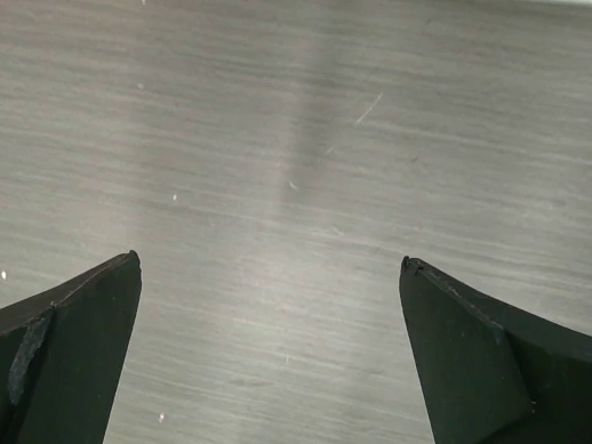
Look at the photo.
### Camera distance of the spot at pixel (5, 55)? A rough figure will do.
0.35 meters

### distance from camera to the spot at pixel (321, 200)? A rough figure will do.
0.34 meters

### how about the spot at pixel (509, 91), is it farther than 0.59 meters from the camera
No

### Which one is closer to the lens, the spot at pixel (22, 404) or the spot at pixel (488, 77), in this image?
The spot at pixel (22, 404)

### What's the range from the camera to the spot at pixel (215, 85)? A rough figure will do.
0.34 meters

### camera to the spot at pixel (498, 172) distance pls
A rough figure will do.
0.33 meters

